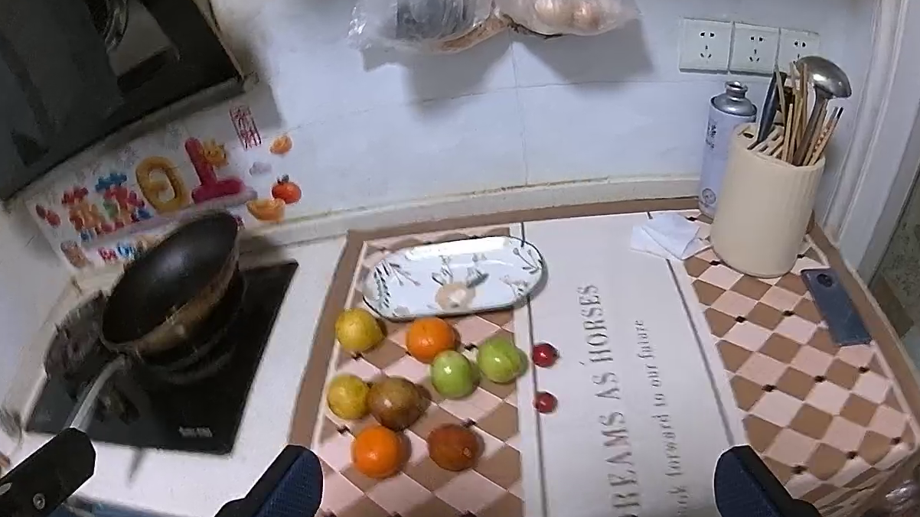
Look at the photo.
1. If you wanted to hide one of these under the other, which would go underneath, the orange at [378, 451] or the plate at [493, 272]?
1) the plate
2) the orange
2
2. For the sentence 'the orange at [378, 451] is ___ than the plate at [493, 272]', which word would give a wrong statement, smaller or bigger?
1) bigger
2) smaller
1
